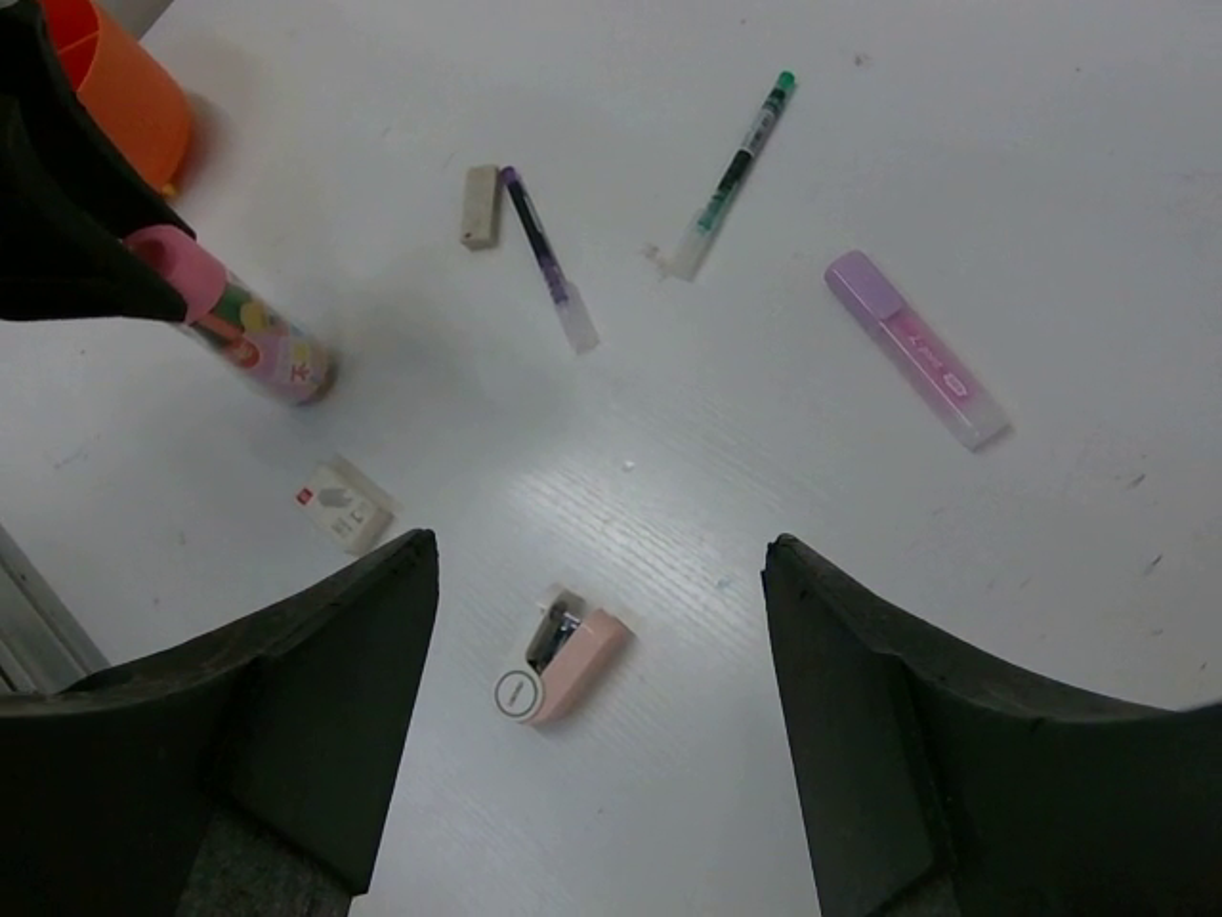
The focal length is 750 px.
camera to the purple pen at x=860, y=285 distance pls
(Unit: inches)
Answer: 14.8 in
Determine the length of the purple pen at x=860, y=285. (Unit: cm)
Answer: 11.6 cm
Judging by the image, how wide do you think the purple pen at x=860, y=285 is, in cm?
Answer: 2.2 cm
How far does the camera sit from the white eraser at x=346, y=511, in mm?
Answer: 420 mm
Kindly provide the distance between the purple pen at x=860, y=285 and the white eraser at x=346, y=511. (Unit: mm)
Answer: 301 mm
